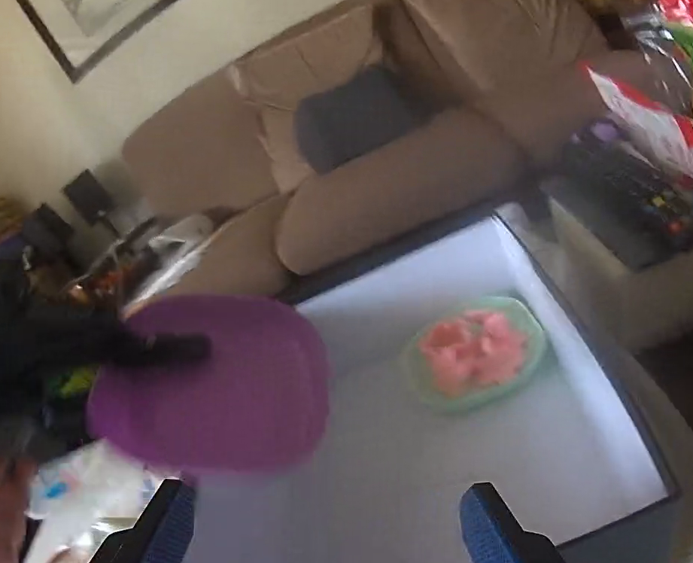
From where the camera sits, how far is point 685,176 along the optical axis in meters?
0.273

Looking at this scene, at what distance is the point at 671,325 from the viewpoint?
0.992 ft

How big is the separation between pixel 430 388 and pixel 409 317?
0.329 ft

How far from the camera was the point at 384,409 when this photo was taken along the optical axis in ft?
1.400

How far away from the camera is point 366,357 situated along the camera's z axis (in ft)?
1.669

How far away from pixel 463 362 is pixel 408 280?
0.106 m

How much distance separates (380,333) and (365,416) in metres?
0.105

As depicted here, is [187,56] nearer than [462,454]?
No

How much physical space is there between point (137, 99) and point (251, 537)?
197.2 centimetres

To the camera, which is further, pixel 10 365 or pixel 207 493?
pixel 207 493

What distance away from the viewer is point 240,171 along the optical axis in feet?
5.666

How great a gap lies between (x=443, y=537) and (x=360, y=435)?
143mm

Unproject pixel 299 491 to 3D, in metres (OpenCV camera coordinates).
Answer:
(-0.042, 0.187, 0.380)

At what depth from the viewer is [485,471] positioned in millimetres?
317

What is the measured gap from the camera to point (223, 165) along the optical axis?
5.609 feet

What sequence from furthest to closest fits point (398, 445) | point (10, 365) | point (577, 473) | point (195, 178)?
point (195, 178)
point (398, 445)
point (577, 473)
point (10, 365)

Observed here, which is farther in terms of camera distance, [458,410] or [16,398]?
[458,410]

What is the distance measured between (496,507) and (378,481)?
289mm

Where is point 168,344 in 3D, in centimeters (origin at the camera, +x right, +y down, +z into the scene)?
(-8.0, 2.6, 19.4)

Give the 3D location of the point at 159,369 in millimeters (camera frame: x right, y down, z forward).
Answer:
(-85, 38, 194)

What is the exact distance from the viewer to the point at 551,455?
30.1 centimetres

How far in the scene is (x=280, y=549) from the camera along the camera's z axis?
333 millimetres

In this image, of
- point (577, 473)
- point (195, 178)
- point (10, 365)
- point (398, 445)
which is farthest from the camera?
point (195, 178)
